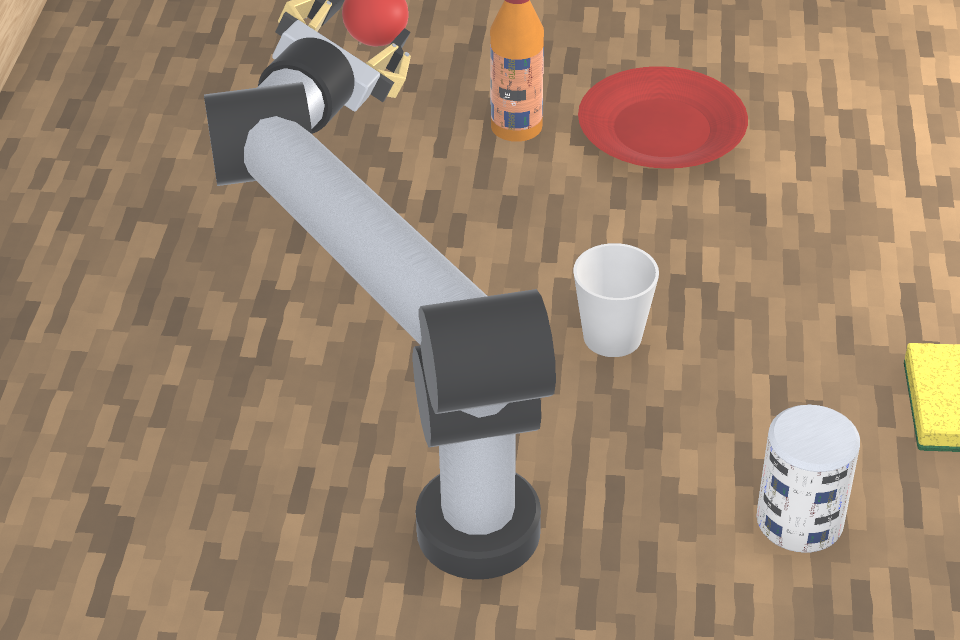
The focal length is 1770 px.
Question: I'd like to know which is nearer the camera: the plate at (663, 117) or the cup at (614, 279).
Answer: the cup

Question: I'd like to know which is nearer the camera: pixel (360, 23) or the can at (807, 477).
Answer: the can at (807, 477)

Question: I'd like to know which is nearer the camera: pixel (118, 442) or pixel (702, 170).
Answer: pixel (118, 442)

